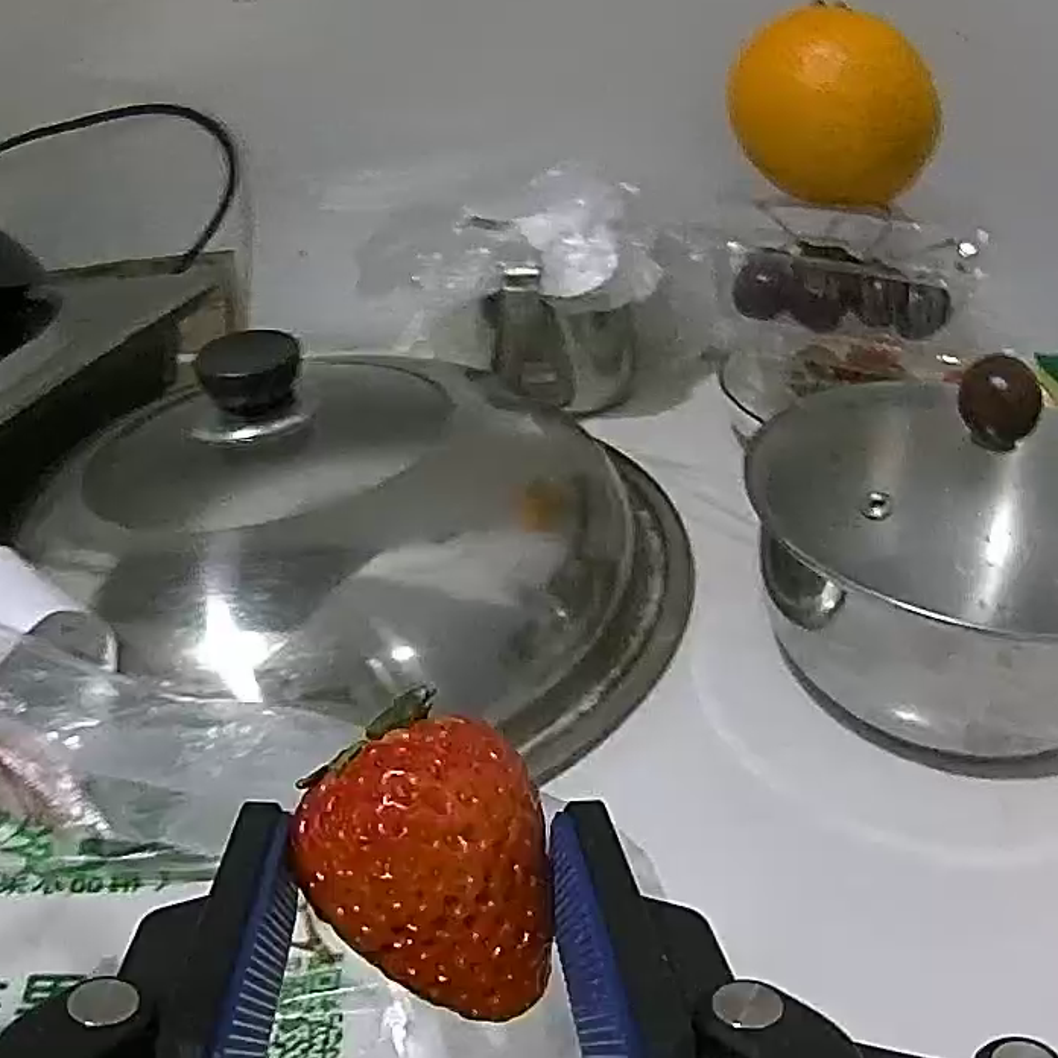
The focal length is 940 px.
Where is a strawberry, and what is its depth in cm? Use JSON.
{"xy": [420, 859], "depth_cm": 10.7}
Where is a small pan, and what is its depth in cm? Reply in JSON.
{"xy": [985, 578], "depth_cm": 27.7}
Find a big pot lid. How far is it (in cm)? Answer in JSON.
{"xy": [301, 529], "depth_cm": 31.8}
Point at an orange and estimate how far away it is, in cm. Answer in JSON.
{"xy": [833, 104], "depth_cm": 30.8}
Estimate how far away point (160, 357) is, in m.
0.538
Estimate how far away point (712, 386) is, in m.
0.508
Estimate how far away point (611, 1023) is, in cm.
7.8
